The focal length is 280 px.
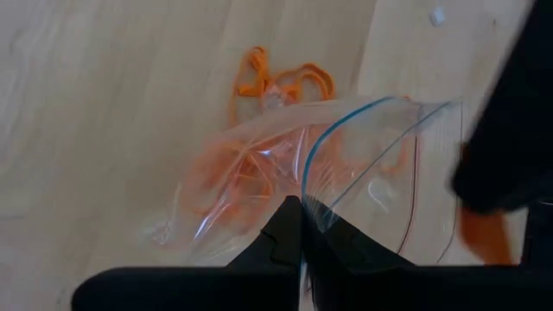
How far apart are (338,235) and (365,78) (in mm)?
225

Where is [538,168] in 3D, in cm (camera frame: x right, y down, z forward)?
(6.0, 0.2, 6.4)

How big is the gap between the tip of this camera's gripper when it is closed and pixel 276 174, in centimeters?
13.0

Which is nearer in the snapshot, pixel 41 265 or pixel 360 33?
pixel 41 265

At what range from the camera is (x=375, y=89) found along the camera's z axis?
0.875ft

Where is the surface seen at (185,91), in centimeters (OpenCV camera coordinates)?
(-7.3, -5.2, 21.8)

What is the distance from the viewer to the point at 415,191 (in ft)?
0.904

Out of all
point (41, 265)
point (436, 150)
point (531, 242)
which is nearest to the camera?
point (41, 265)

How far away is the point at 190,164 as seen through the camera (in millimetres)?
217

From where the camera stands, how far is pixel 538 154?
64 mm

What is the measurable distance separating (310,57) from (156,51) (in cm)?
12.7

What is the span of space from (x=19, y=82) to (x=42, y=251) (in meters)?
0.116

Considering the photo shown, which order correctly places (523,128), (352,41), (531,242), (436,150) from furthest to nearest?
(531,242), (436,150), (352,41), (523,128)

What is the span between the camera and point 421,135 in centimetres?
28.0

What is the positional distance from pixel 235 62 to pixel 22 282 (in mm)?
214

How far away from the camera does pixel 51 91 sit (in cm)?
19.2

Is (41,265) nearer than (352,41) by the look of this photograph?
Yes

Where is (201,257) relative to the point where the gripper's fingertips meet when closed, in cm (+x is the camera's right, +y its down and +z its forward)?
(-7.0, 5.8, 10.7)

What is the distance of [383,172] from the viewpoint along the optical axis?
0.872ft

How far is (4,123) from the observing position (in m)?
0.184

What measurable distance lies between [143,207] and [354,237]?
18.1 centimetres

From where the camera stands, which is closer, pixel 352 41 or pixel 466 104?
pixel 352 41

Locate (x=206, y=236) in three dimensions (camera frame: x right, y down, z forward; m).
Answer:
(-0.056, 0.061, 0.218)

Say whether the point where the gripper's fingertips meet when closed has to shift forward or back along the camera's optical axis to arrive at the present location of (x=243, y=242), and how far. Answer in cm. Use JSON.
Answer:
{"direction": "forward", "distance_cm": 11.6}

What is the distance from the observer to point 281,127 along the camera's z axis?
241 mm

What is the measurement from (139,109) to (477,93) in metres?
0.338

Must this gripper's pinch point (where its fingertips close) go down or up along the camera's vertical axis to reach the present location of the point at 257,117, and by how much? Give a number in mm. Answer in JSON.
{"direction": "up", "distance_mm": 52}
